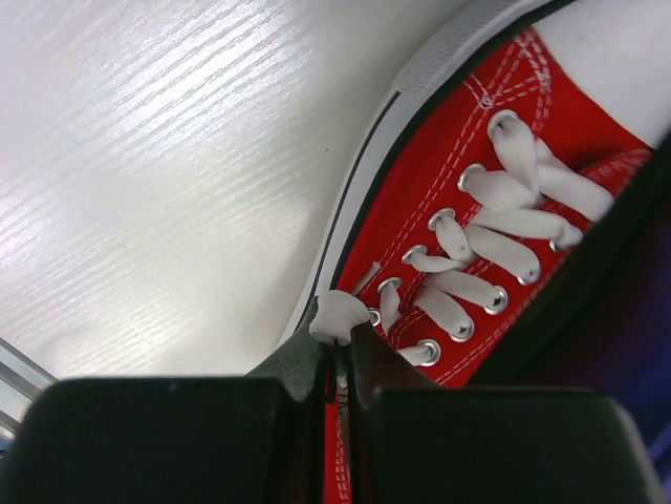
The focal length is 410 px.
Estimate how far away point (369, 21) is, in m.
0.15
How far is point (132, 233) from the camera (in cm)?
18.5
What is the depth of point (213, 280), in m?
0.20
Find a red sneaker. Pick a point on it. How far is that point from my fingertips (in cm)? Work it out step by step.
Where the fingertips would meet: pixel (336, 305), depth ≈ 14.9 cm
Red sneaker: pixel (514, 137), depth ≈ 12.8 cm
Ahead = object depth - fingertip depth = 12.8 - 14.9 = -2.1 cm
Right of the fingertips ≈ 5.6 cm
Down from the fingertips ≈ -5.5 cm
Distance = sqrt(ahead^2 + right^2 + down^2) = sqrt((-2.1)^2 + 5.6^2 + (-5.5)^2) = 8.1 cm
